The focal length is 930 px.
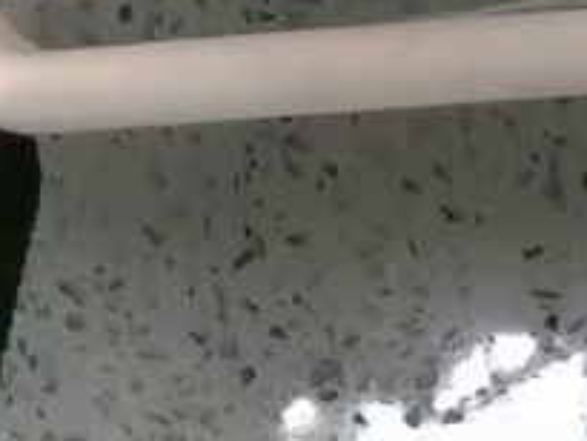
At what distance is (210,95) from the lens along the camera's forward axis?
10.4 centimetres

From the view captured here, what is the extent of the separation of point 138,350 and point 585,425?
0.076 meters

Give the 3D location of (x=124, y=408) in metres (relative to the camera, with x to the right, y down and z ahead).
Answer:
(-0.029, 0.032, 0.161)

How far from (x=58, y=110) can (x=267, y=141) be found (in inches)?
1.92

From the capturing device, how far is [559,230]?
14.9 centimetres

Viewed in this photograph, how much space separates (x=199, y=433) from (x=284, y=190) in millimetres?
45

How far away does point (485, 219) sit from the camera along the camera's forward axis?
0.490 feet

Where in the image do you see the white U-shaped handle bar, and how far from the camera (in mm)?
(571,67), 100 mm

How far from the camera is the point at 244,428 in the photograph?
0.160m

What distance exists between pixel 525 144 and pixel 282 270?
0.146 feet

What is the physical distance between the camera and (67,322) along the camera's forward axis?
0.158 m

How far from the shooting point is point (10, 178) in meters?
0.110

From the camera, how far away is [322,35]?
0.339 feet

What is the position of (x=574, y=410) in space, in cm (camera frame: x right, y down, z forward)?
(4.7, 3.1, 15.5)

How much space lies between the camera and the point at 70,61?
0.345 feet
